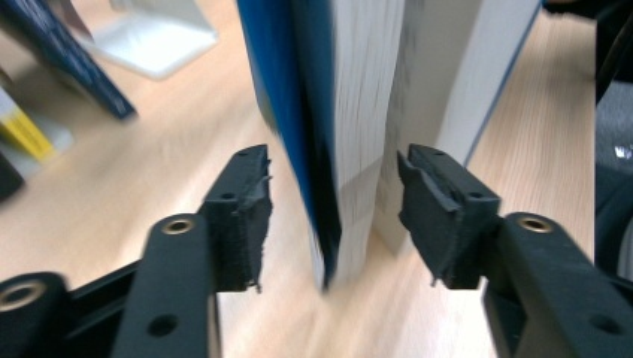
[INFO] the point at (405, 239) z-depth (mm): 172
[INFO] the point at (587, 209) depth estimate (mm): 197
[INFO] sensor-to-point at (55, 199) distance (mm): 213
[INFO] d(the point at (302, 252), the point at (587, 209)) (mm): 177
[INFO] the point at (238, 302) depth from viewpoint (mm): 169
